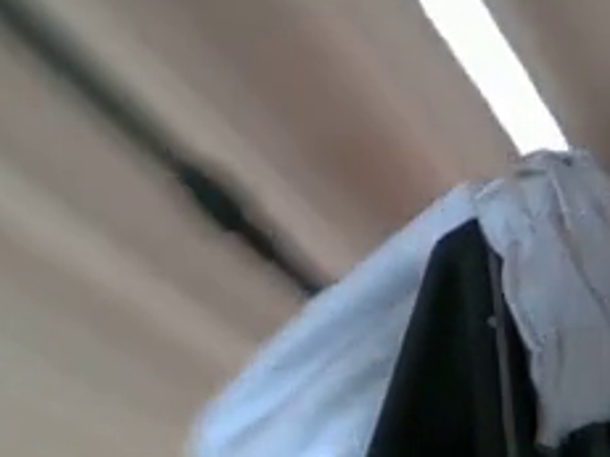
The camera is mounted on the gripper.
Q1. Need depth of pixel [246, 112] from the camera.
[A] 0.751 m
[B] 1.057 m
A1. A

Q2. Say which is more distant from the camera: pixel [392, 210] or pixel [165, 9].
[A] pixel [392, 210]
[B] pixel [165, 9]
A2. A

Q3. Where along the depth axis is pixel [328, 62], counting from the camera?
[A] 0.105 m
[B] 0.203 m
[C] 0.394 m
[D] 0.764 m
A3. D

Q4. Say the depth of pixel [141, 75].
[A] 1.248 m
[B] 0.394 m
[C] 0.701 m
[D] 0.221 m
A4. C

Q5. Estimate the distance from the camera to pixel [305, 178].
[A] 0.393 m
[B] 0.813 m
A5. B

Q6. What's the as-the-crow-flies distance from pixel [246, 112] to pixel [328, 62]?
[A] 0.042 m
[B] 0.084 m
[C] 0.059 m
A6. B

